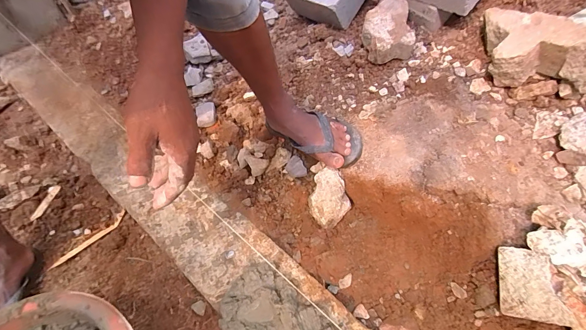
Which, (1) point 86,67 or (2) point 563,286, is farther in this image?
(1) point 86,67

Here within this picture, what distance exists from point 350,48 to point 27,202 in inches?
35.90

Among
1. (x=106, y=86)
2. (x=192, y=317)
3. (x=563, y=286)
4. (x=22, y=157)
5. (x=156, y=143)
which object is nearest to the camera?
(x=156, y=143)

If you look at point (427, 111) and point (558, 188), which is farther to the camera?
point (427, 111)

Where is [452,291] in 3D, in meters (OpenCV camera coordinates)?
(0.297, 0.233, 0.565)

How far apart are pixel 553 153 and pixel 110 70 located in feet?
4.119

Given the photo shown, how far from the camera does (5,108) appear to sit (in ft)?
3.502

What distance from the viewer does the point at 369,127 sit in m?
0.705

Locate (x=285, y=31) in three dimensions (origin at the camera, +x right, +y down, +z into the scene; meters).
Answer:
(-0.020, -0.429, 1.001)

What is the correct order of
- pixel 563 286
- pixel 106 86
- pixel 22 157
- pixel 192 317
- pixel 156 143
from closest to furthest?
pixel 156 143 → pixel 563 286 → pixel 192 317 → pixel 22 157 → pixel 106 86

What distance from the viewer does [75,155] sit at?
0.903 m

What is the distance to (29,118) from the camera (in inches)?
40.80

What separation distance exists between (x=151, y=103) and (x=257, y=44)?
0.287 metres

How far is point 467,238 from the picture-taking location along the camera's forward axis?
55.7 cm

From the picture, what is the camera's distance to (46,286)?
0.681 meters

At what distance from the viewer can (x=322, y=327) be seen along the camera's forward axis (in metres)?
0.548

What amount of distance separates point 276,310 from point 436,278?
0.309m

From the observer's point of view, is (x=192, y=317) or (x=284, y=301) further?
(x=192, y=317)

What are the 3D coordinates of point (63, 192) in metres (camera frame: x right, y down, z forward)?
(-0.587, 0.069, 0.843)

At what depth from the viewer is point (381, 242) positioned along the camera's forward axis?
2.136ft

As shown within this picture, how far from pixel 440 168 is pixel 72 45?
1.333 metres

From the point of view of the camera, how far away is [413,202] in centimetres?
57.4

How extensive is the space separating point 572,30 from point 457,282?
523 millimetres
